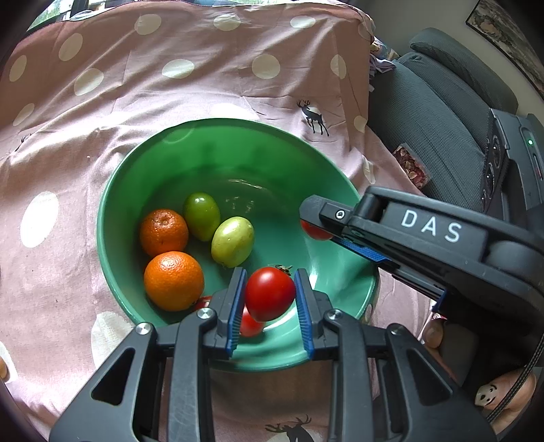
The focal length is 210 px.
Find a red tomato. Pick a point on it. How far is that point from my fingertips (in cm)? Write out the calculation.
Where the fingertips would meet: pixel (272, 276), depth ≈ 13.1 cm
Red tomato: pixel (269, 289), depth ≈ 10.5 cm
Ahead = object depth - fingertip depth = 10.5 - 13.1 = -2.6 cm
Right of the fingertips ≈ -0.2 cm
Down from the fingertips ≈ 0.0 cm
Straight-line distance = √(ahead² + right² + down²) = √((-2.6)² + (-0.2)² + 0.0²) = 2.6 cm
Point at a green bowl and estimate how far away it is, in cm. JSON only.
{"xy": [257, 171], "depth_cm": 23.3}
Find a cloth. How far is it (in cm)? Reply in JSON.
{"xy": [191, 51], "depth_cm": 32.3}
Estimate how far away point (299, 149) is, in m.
0.204
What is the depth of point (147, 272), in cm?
12.2
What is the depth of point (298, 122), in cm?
39.0
